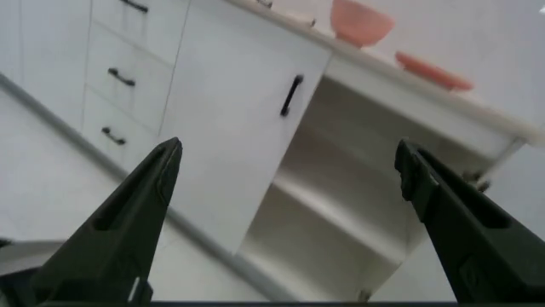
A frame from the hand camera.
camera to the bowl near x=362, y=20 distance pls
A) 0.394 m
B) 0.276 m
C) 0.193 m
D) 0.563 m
D
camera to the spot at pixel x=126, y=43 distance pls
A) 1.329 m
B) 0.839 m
B
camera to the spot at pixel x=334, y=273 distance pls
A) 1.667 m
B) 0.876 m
B
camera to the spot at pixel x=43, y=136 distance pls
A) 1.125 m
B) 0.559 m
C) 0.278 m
A
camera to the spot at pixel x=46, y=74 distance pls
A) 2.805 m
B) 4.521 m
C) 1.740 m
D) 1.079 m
D
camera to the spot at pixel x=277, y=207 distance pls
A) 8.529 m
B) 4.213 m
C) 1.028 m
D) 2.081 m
C
